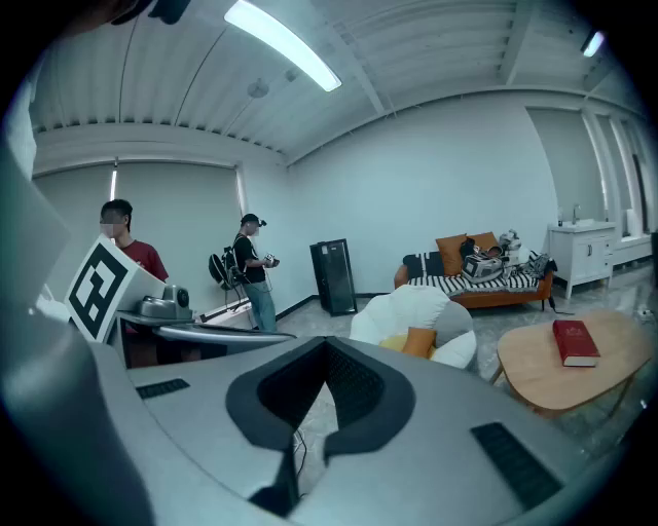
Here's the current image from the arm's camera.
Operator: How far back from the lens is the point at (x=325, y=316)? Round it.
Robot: 218 centimetres
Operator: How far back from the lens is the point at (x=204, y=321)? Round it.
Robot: 162 centimetres
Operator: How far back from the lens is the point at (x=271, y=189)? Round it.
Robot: 245 centimetres
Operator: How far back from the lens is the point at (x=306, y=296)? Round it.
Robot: 294 centimetres
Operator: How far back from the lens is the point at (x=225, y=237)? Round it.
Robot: 197 centimetres
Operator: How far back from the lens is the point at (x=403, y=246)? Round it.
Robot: 206 centimetres
